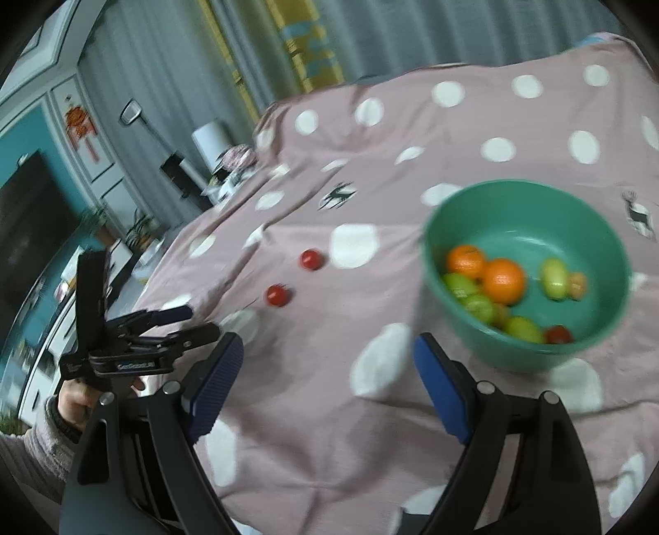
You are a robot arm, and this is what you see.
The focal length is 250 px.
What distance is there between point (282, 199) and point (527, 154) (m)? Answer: 0.54 m.
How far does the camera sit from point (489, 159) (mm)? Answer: 387 mm.
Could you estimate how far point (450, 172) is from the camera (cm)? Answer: 40 cm.
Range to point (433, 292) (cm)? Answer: 22 cm.
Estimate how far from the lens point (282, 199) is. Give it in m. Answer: 0.55 m.
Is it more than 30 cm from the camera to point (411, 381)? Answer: No.
